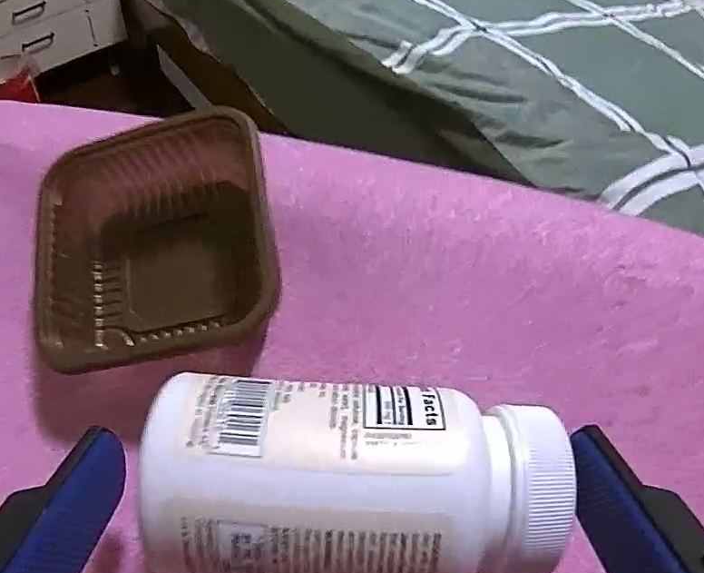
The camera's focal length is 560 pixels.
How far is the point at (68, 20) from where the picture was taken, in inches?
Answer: Around 55.9 inches.
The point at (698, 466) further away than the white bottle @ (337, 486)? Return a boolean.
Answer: True
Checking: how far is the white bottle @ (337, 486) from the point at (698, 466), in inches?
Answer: Around 4.1 inches.
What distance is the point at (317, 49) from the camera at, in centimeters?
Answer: Around 74.1 centimeters.
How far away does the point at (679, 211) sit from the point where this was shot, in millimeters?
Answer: Around 448 millimeters.
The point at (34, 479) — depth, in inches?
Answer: Around 5.0 inches.
